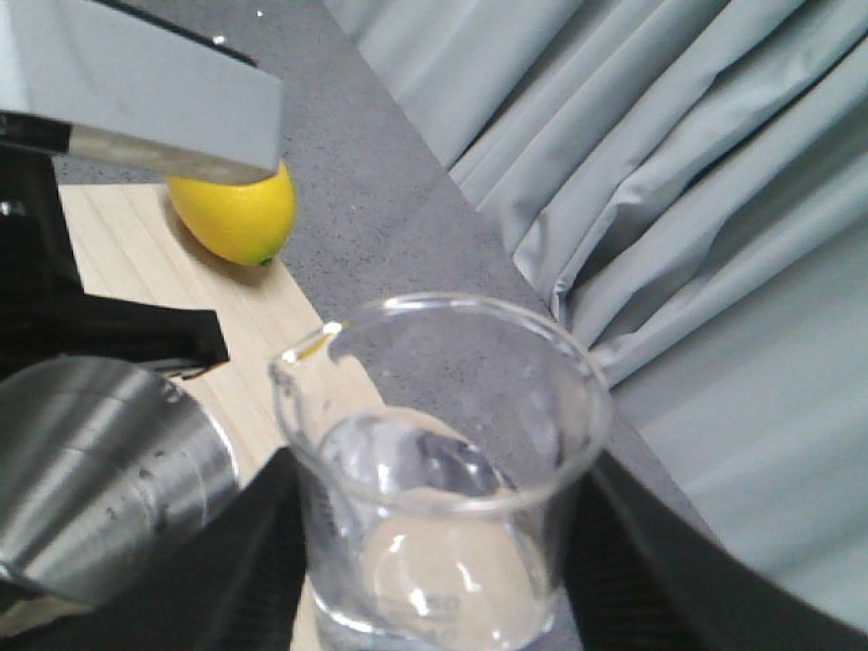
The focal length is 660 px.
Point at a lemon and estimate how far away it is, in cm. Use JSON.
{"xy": [242, 223], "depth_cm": 35.1}
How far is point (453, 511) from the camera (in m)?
0.09
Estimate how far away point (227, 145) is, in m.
0.14
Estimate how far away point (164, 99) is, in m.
0.12
